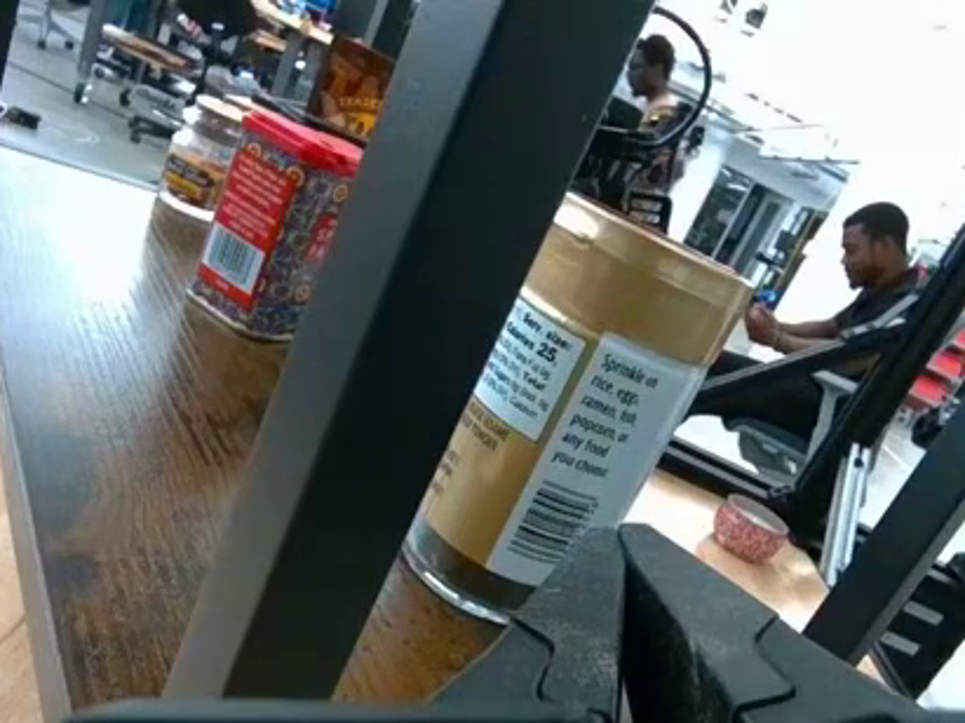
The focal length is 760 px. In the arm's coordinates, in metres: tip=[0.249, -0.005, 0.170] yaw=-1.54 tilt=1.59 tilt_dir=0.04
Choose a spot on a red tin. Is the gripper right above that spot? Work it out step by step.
Red tin: pixel (266, 207)
Where the gripper would land: below the picture
Error right in the picture ~ -0.129 m
Error up in the picture ~ 0.219 m
Picture right, in the arm's axes = (cos(yaw), sin(yaw)) = (cos(-1.54), sin(-1.54)) = (0.031, -1.000)
Picture up, in the arm's axes = (-sin(yaw), cos(yaw)) = (1.000, 0.031)
Move = error right * picture right + error up * picture up = -0.129 * (0.031, -1.000) + 0.219 * (1.000, 0.031) = (0.215, 0.136) m
Goal = tip + move = (0.249, -0.005) + (0.215, 0.136) = (0.464, 0.131) m
Distance to move = sqrt(0.215**2 + 0.136**2) = 0.254 m
Lined up (within 0.02 m)? 0.254 >= 0.02, so no
